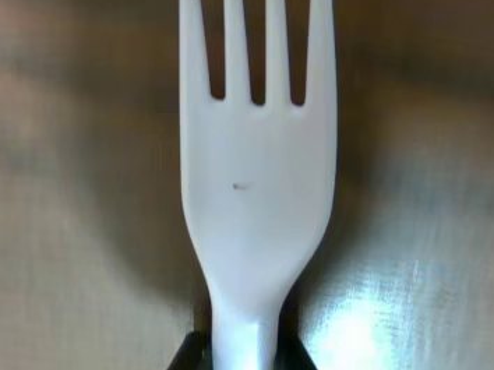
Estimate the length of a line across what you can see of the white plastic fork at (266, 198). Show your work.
True size ~ 2.5 cm
Edges: (183, 198), (332, 198)
Apparent size = 332 - 183 = 149 px
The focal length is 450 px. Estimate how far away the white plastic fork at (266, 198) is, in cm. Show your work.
Depth = focal length * true size / apparent size = 450 * 2.5 / 149 = 7.6 cm
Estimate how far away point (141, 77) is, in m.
0.072
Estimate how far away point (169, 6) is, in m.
0.067
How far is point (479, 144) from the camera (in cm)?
7.1
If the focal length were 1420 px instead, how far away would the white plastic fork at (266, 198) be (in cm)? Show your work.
Depth = focal length * true size / apparent size = 1420 * 2.5 / 149 = 23.8 cm
